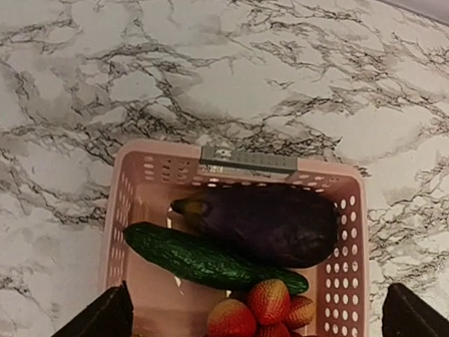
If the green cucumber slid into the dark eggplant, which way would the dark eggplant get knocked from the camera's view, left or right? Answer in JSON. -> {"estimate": "right"}
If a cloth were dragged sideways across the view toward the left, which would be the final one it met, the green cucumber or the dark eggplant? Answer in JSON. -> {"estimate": "the green cucumber"}
